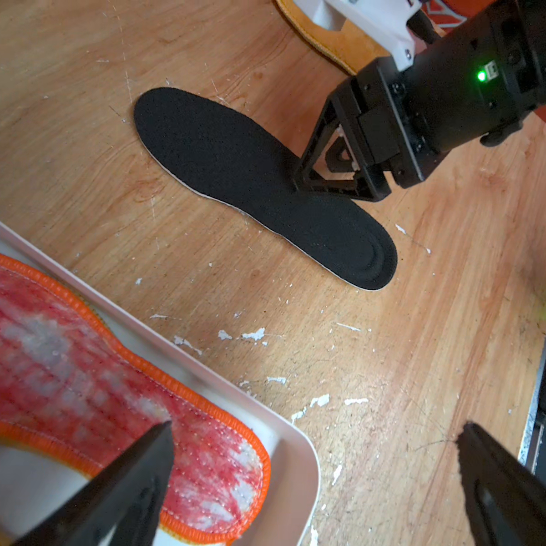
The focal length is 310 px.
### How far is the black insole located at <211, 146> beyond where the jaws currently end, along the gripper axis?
19 centimetres

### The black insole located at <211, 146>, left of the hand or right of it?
Left

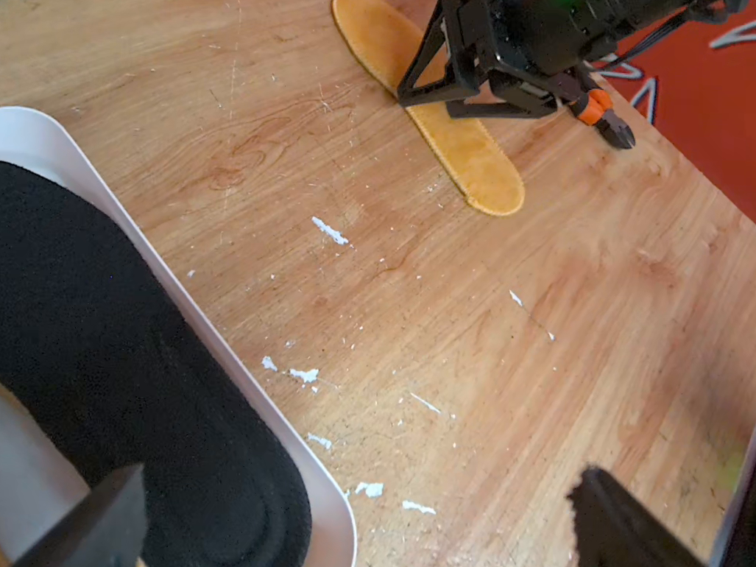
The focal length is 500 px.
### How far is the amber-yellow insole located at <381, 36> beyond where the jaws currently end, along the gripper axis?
39 centimetres

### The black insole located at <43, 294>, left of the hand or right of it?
Left

